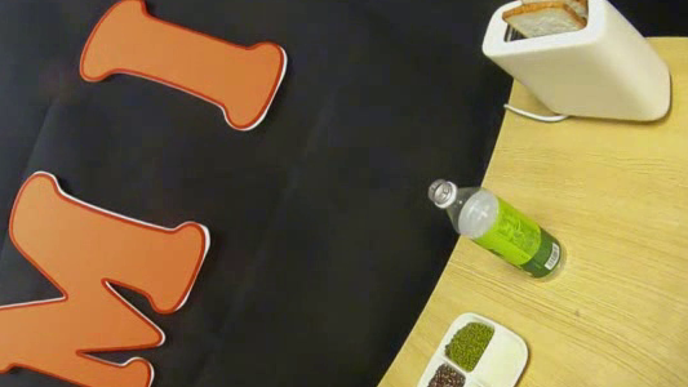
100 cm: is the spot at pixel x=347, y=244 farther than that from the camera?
Nope.
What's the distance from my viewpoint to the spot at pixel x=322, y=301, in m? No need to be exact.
It's 0.66 m away.
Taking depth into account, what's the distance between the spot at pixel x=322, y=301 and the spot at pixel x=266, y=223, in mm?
About 175 mm.
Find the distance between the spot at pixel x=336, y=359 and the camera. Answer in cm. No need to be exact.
It's about 68 cm away.
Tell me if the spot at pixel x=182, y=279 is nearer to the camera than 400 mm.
Nope.
